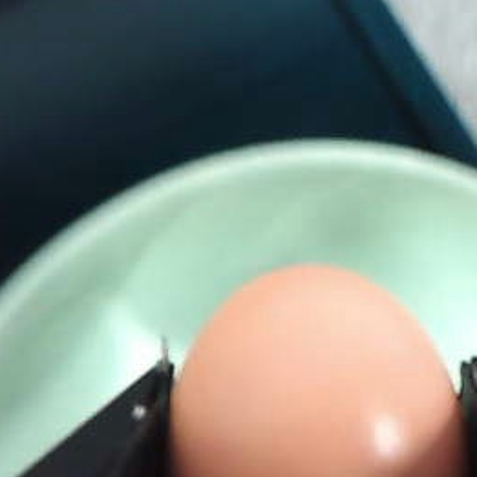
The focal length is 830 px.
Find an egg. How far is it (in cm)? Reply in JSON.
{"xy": [320, 476], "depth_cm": 9.5}
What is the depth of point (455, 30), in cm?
21.9
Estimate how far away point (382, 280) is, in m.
0.176
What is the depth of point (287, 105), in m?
0.203
